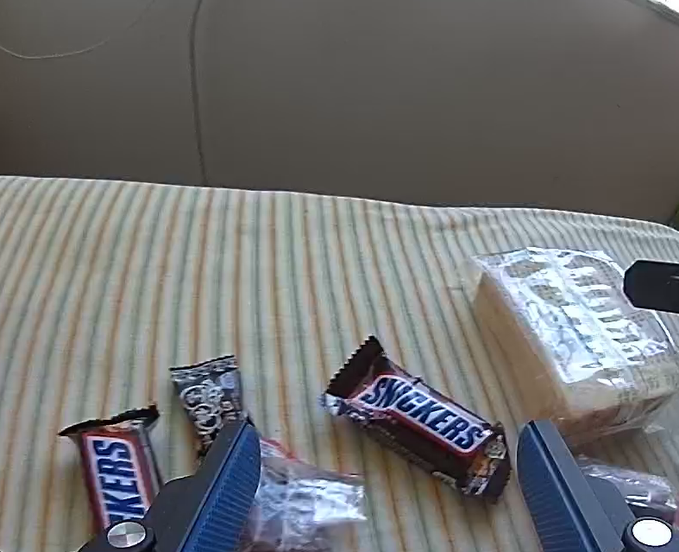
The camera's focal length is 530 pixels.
| estimated depth of the point at (304, 138) | 0.661 m |
| estimated depth of the point at (34, 468) | 0.164 m |
| estimated depth of the point at (140, 63) | 0.562 m |
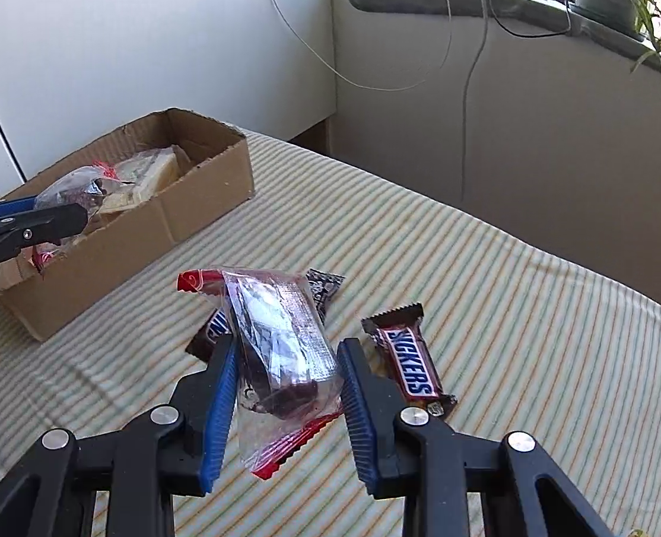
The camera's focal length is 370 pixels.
| estimated depth of the point at (307, 86) | 0.648 m |
| estimated depth of the point at (127, 345) | 0.228 m |
| estimated depth of the point at (358, 310) | 0.257 m |
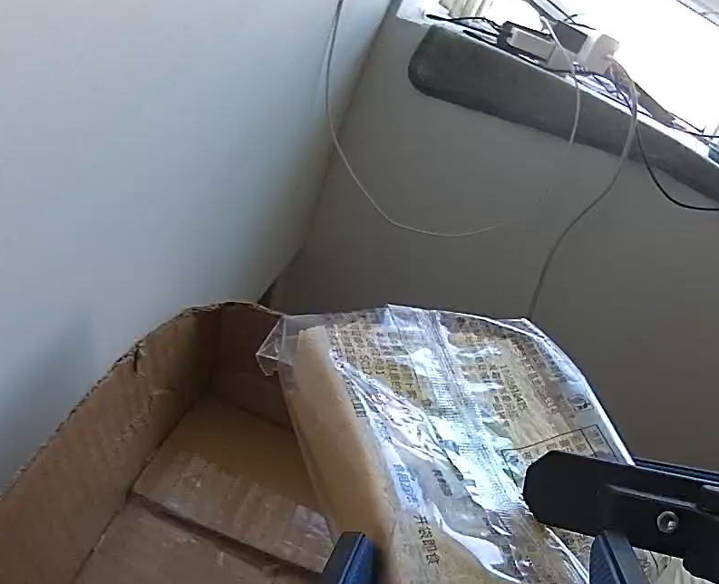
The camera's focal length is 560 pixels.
| estimated depth of the point at (594, 450) | 0.139 m |
| estimated depth of the point at (603, 236) | 0.614 m |
| estimated depth of the point at (547, 552) | 0.113 m |
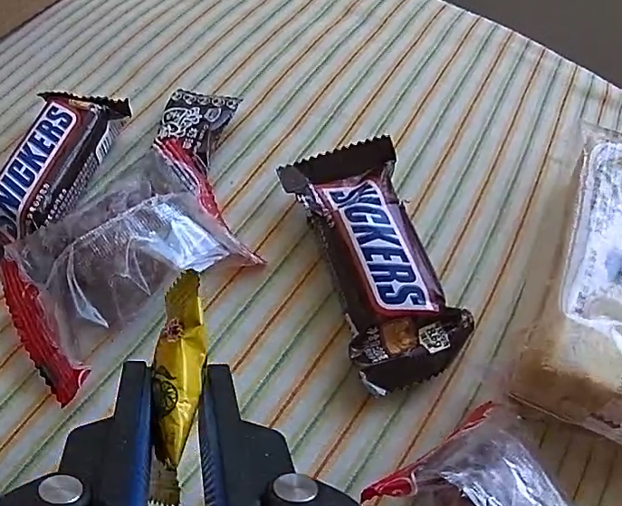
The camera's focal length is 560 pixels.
| estimated depth of the point at (165, 448) | 0.103 m |
| estimated depth of the point at (427, 216) | 0.197 m |
| estimated depth of the point at (22, 260) | 0.153 m |
